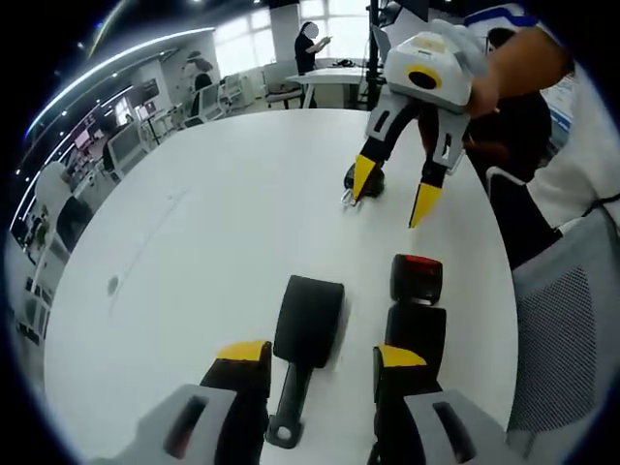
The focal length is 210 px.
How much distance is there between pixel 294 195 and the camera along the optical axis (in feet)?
0.912

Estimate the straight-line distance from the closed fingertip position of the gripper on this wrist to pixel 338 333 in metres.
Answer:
0.057

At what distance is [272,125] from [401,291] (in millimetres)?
515

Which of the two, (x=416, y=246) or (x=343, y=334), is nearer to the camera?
(x=343, y=334)

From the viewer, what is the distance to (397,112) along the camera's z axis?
0.161m

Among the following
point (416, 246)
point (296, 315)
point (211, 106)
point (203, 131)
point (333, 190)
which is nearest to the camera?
point (296, 315)

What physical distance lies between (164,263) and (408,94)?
13.84 inches

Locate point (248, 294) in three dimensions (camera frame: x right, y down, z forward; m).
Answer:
(-0.069, 0.046, 0.196)

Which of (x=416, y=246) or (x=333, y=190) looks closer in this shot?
(x=416, y=246)

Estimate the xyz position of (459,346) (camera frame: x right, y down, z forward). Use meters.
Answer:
(0.136, 0.094, 0.147)

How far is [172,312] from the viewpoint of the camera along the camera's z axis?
0.181m

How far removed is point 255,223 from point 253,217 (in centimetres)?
1.2

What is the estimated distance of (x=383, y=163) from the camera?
0.639 feet

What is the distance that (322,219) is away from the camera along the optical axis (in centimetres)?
24.8

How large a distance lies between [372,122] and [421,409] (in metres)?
0.224

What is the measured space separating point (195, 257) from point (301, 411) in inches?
8.27

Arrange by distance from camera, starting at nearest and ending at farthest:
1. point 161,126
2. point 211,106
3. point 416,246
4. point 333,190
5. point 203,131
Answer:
1. point 416,246
2. point 333,190
3. point 203,131
4. point 211,106
5. point 161,126

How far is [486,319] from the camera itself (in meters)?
0.156

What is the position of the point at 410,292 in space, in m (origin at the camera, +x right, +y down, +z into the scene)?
(0.080, 0.038, 0.163)

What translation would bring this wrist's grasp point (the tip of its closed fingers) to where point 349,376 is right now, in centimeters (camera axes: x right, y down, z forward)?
(2.3, 4.7, 3.0)

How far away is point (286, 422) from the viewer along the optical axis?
118 mm

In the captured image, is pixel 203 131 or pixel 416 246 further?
pixel 203 131

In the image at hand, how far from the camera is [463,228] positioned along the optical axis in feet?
0.752

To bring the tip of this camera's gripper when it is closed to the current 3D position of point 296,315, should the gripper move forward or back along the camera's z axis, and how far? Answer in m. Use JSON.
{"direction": "forward", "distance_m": 0.039}

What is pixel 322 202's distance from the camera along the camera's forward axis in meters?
0.266

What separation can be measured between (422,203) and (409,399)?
0.165 m

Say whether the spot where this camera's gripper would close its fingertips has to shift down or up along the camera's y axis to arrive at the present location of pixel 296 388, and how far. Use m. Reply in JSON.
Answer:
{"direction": "down", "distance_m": 0.053}
